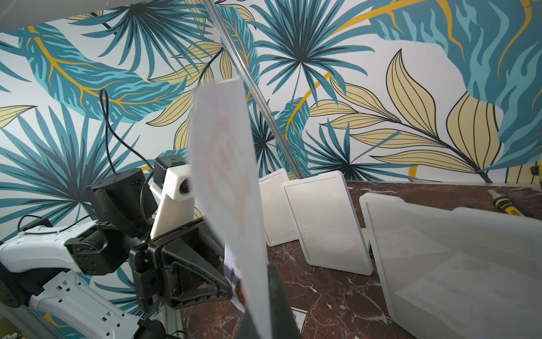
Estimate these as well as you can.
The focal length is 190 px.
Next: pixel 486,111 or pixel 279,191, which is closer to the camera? pixel 486,111
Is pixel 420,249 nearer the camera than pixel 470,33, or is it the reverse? pixel 420,249
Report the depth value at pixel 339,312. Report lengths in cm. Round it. approximately 38 cm
